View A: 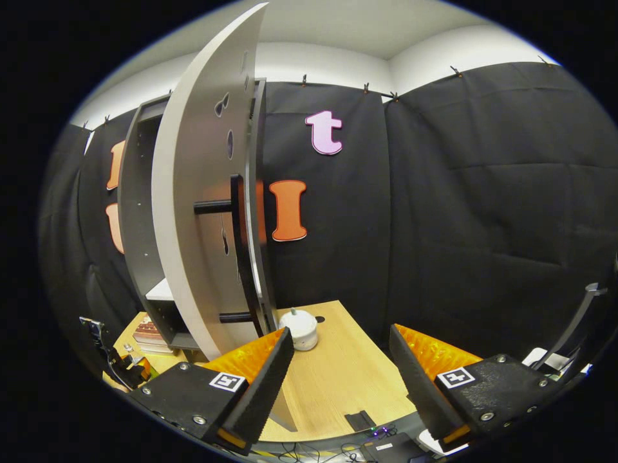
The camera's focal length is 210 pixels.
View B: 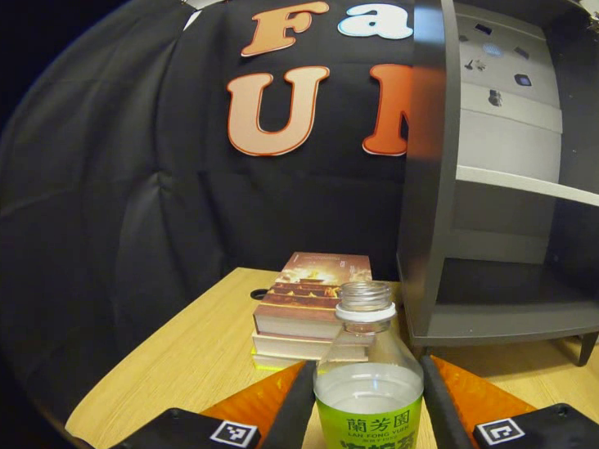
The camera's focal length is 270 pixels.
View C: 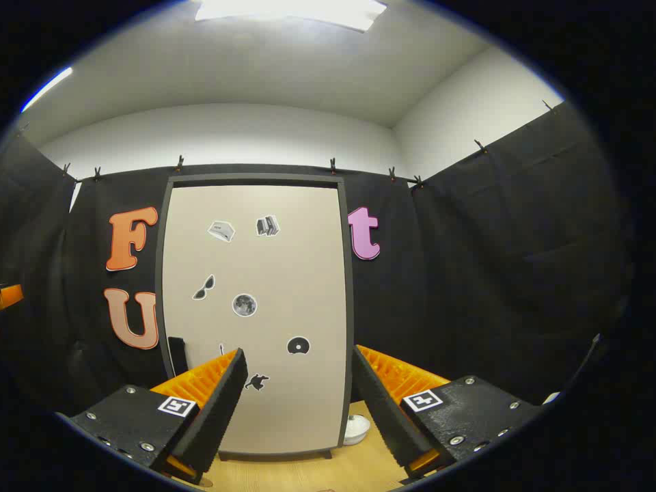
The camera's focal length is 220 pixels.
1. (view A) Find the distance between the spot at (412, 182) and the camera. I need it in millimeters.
448
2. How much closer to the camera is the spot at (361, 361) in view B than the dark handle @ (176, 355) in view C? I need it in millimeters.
194
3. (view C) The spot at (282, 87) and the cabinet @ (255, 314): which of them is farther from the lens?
spot at (282, 87)
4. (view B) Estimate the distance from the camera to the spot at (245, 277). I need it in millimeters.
717
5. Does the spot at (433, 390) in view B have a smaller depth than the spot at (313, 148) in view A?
Yes.
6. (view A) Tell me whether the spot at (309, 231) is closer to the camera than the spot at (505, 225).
No.
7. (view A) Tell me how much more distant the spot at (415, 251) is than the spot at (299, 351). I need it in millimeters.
162
